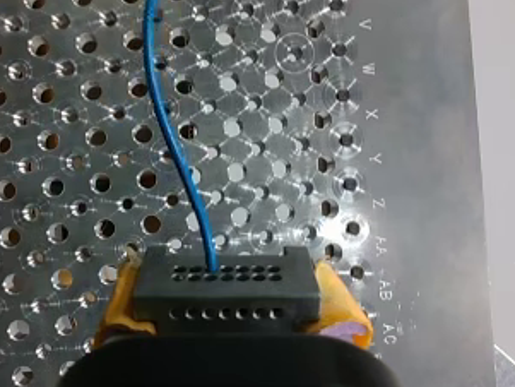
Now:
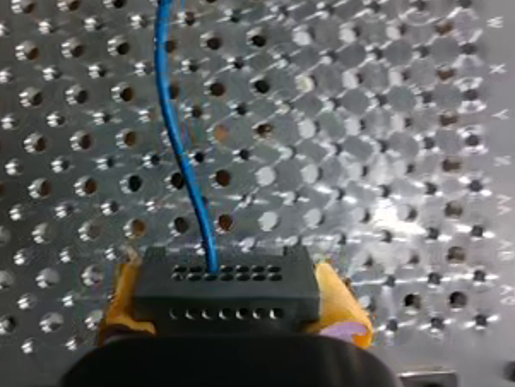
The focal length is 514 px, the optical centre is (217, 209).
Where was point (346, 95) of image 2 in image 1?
[268, 94]
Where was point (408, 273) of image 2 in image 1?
hidden
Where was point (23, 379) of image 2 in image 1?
out of view
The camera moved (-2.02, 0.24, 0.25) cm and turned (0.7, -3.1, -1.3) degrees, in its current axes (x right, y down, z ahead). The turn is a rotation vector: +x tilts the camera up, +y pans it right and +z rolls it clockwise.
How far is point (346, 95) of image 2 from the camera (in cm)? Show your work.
In image 1: (268, 94)
Lens distortion: small
Corrected for the turn = (268, 94) rotated by (-0.7, 3.1, 1.3) degrees = (299, 101)
Disparity in x = 299 − 346 = -47 px
Pixels from centre = 299 − 217 = 82 px
Depth = (focal length × move right − pixels from centre × move ahead) ÷ disparity = (514 × (-2.02) − 82 × 0.25) ÷ (-47) = (-1038.28 − 20.5) ÷ (-47) = -1058.78 ÷ (-47) = 22.5 cm
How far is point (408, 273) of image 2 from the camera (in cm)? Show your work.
In image 1: hidden, so can't triangulate
Estimated depth ≈ 22.8 cm
